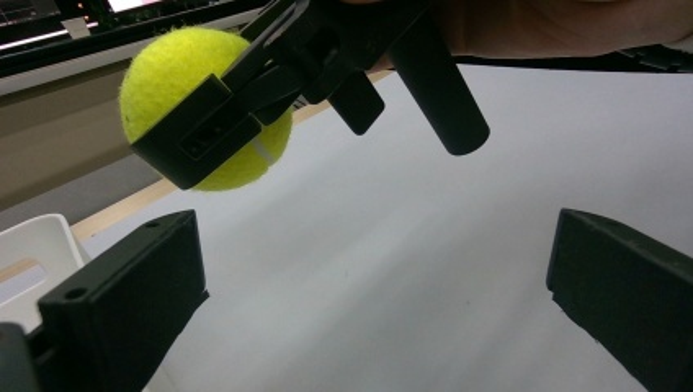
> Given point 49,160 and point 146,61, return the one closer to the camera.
In the depth comparison of point 49,160 and point 146,61, the closer one is point 146,61.
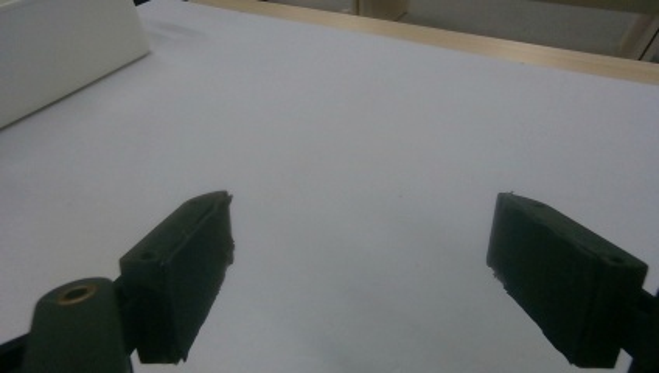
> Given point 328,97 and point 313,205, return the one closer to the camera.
In the depth comparison of point 328,97 and point 313,205, the closer one is point 313,205.
